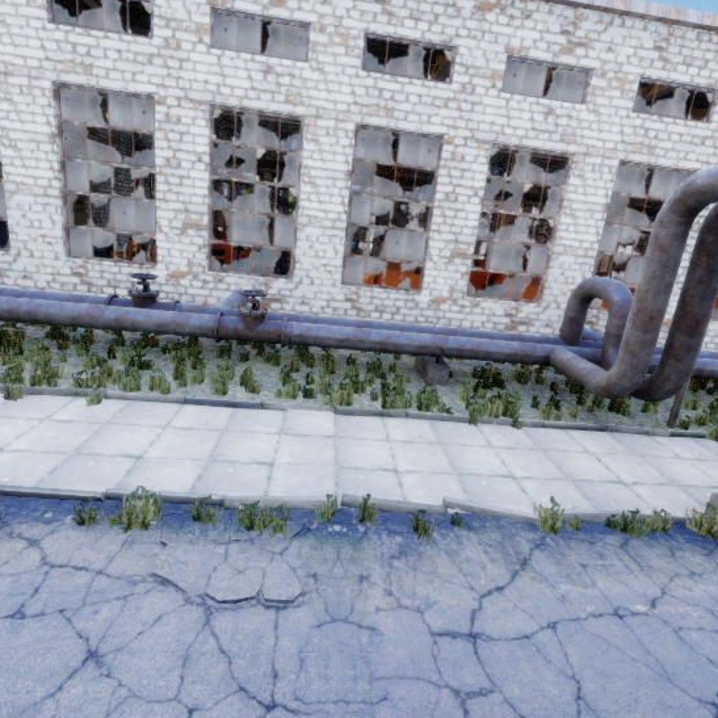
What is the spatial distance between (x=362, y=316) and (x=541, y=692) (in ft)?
39.5

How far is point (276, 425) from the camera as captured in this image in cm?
801

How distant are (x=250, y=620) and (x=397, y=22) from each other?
1513cm

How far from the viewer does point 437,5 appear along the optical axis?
12110 mm

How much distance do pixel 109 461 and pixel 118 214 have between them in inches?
1044

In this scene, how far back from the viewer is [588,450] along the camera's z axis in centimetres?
836

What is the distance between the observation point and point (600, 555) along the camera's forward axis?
554 cm

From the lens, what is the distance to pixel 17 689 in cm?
344

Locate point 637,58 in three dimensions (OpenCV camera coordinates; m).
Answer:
(8.91, -9.64, 12.88)

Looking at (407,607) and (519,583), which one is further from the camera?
(519,583)

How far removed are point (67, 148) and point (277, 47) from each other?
39.9 ft

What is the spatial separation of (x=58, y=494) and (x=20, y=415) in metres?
2.95

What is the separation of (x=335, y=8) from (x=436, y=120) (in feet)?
14.2

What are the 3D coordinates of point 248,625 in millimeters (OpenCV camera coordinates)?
(-1047, 2524, 4136)

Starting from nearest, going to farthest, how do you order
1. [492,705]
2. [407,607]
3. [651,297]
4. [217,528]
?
[492,705] < [407,607] < [217,528] < [651,297]

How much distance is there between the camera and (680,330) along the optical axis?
322 inches

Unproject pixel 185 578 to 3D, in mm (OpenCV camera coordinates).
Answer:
(-1812, 2283, 4538)

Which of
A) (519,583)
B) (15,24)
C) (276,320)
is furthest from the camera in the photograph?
(15,24)

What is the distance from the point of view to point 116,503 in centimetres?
555

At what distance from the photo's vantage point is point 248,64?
1229 centimetres

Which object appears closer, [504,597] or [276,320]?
[504,597]

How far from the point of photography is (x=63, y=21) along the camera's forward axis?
1904 cm

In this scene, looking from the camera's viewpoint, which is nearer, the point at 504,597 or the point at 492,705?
the point at 492,705
